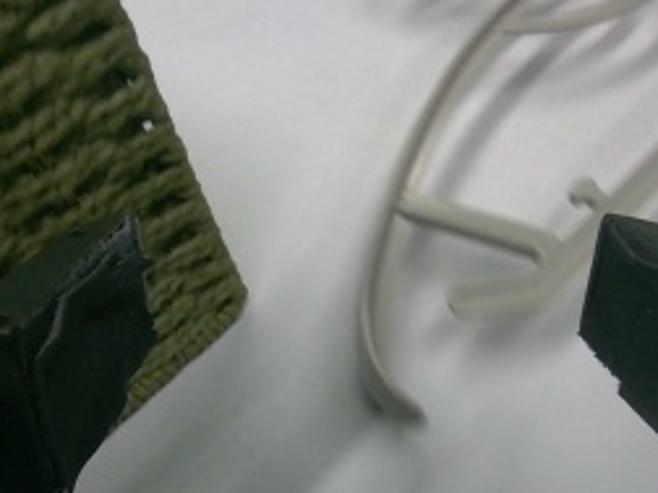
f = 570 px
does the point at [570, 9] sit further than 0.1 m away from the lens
yes

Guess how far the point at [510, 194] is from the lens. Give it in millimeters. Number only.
210

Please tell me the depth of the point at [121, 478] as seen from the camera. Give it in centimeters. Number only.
15.8

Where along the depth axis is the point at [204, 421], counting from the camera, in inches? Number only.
6.6

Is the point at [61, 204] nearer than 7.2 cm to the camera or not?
no

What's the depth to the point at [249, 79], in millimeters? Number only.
289

